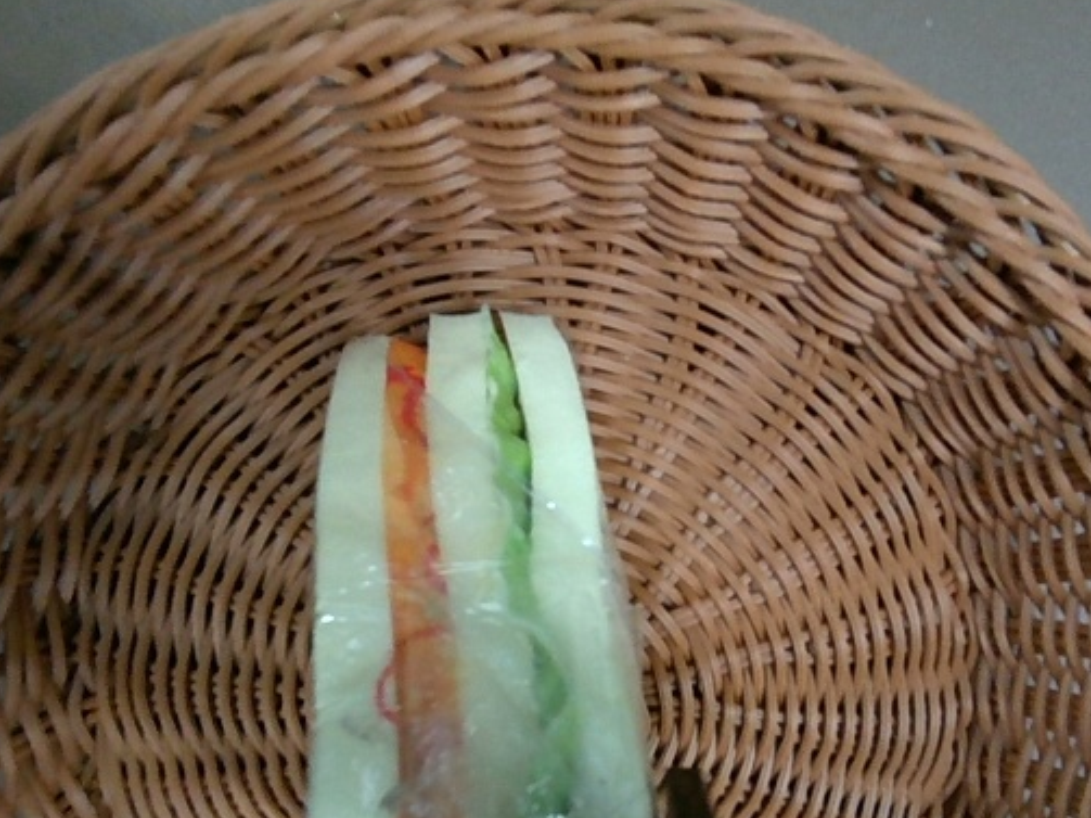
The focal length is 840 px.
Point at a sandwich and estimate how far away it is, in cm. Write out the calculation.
Pixel: (480, 678)
Edge pixels: (313, 643), (634, 643)
Apparent size = 634 - 313 = 321 px
Real size ≈ 5.1 cm
Distance from the camera = focal length × real size / apparent size = 840 × 5.1 / 321 = 13.3 cm
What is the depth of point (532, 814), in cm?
12.2
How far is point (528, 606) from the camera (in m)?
0.136
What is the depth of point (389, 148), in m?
0.165
